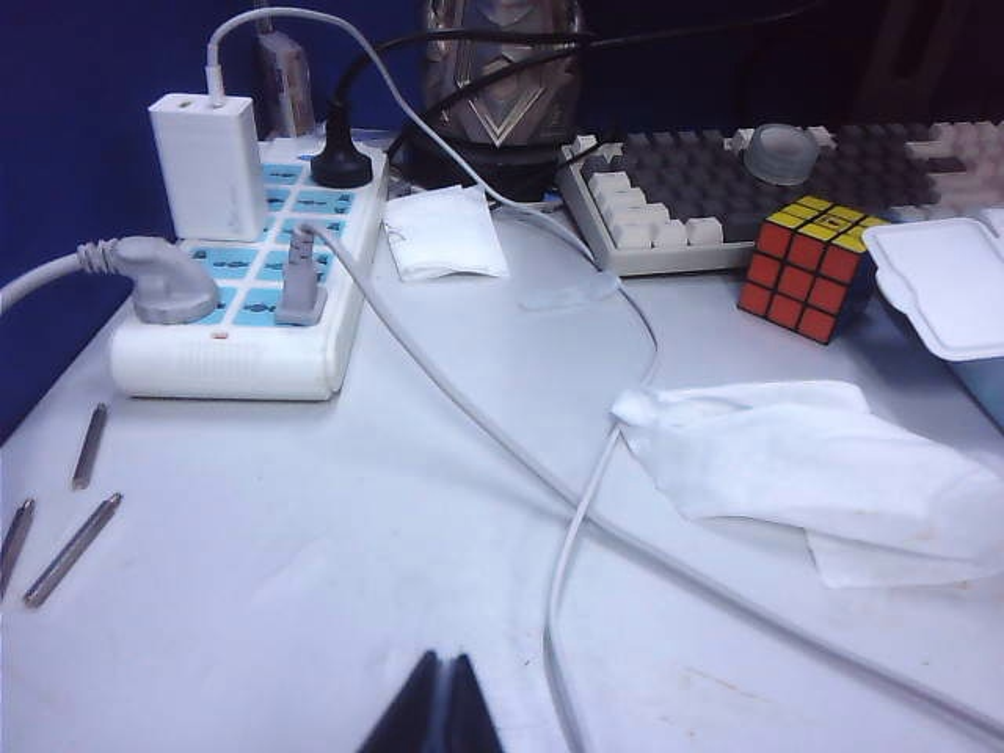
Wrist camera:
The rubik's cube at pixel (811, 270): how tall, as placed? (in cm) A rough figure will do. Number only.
6
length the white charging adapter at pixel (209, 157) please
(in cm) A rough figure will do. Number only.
7
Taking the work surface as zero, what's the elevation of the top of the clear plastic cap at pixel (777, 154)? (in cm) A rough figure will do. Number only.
7
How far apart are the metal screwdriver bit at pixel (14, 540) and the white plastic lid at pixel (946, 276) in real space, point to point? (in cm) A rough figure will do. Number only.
42
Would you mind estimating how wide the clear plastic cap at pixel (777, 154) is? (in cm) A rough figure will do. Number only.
4
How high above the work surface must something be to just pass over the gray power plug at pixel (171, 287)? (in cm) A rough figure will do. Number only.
7
